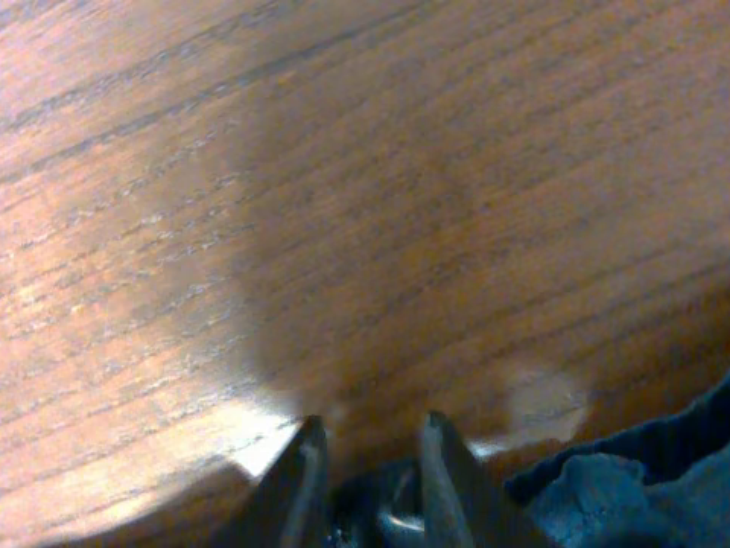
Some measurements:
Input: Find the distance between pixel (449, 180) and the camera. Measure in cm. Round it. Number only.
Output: 9
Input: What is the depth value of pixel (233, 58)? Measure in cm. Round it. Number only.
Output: 9
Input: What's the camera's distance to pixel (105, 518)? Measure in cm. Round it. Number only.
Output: 11
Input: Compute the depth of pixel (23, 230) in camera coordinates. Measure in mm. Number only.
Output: 106
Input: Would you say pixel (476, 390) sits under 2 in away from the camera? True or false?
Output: False
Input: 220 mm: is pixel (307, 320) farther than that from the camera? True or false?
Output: False
